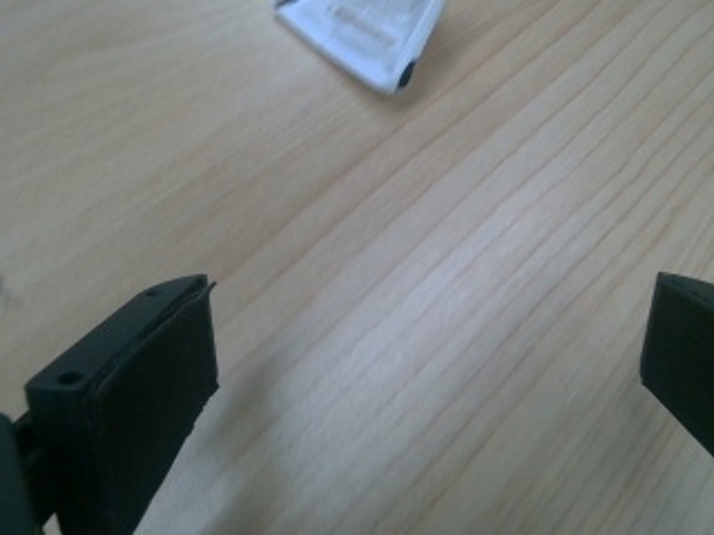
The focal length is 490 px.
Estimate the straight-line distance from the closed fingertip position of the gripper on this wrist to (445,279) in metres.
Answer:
0.015

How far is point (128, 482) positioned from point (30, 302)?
8.6 centimetres

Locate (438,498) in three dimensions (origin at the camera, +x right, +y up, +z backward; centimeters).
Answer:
(1.8, -4.9, -10.3)

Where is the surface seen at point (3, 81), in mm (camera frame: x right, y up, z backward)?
(-118, 62, -165)

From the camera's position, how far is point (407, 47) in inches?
5.96

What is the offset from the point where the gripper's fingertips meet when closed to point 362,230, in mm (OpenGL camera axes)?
(-12, 18, -20)

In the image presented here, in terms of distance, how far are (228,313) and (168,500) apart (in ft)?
0.144

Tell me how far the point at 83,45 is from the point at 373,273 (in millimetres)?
135

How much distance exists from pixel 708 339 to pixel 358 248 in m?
0.080

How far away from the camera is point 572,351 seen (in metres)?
0.115

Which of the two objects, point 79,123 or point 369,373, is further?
point 79,123

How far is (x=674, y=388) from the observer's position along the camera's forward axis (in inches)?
3.33

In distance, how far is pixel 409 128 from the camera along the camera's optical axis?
0.148m

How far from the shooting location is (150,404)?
0.230 feet

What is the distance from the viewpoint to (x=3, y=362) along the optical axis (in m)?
0.122

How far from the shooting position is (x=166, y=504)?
106mm

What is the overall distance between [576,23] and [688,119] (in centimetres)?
5.2

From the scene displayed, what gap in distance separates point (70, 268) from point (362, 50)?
110 mm

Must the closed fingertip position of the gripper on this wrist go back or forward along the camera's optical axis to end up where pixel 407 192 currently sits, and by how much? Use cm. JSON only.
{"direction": "forward", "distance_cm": 2.4}

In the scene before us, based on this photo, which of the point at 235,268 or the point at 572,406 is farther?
the point at 235,268

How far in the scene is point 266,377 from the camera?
117 mm

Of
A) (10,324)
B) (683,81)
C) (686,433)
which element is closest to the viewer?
(686,433)

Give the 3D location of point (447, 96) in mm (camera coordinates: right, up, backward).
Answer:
(29, 54, -153)

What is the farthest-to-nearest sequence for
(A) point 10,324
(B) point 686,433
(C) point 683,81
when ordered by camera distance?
1. (C) point 683,81
2. (A) point 10,324
3. (B) point 686,433

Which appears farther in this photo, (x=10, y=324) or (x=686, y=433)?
(x=10, y=324)

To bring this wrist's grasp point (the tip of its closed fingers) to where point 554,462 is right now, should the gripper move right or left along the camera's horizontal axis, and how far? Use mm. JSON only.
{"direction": "right", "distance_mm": 29}

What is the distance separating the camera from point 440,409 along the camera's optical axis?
0.111 metres
